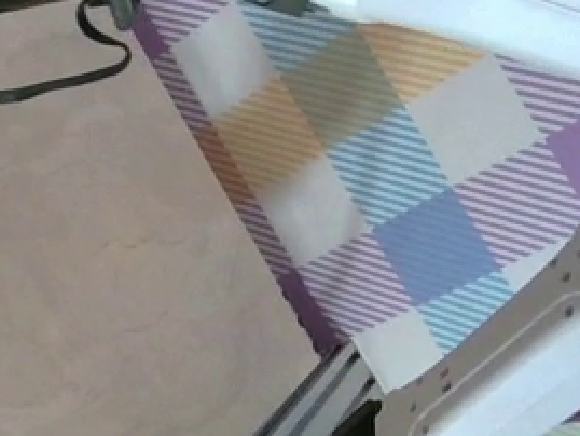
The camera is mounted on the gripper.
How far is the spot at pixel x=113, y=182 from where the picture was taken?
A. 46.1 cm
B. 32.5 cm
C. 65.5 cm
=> C
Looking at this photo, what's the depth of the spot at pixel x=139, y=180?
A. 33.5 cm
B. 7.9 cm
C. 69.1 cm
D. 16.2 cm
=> C
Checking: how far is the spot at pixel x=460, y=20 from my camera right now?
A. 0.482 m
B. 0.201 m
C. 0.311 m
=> C
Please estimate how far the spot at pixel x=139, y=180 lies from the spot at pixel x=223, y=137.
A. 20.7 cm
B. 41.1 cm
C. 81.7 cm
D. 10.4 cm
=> A
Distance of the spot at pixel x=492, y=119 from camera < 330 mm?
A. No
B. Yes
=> A
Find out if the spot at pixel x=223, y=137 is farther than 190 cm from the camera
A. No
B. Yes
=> A
